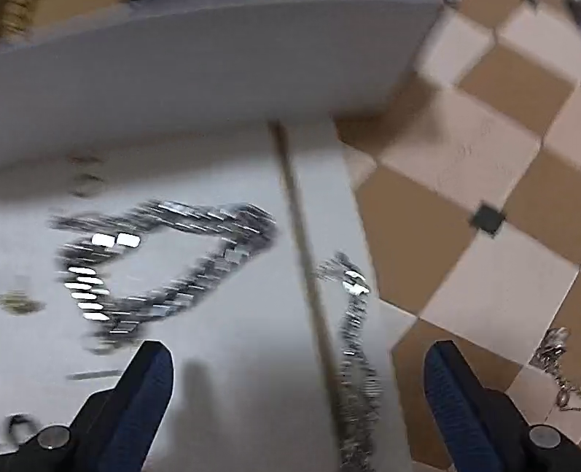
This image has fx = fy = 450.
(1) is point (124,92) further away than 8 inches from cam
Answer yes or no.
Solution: No
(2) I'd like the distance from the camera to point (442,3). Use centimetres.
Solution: Roughly 10.8 centimetres
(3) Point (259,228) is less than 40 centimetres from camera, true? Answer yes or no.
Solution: Yes
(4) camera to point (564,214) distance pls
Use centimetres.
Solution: Roughly 17.2 centimetres
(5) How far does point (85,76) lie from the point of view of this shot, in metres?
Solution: Roughly 0.111 metres
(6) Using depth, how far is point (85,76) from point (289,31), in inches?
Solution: Roughly 2.3 inches
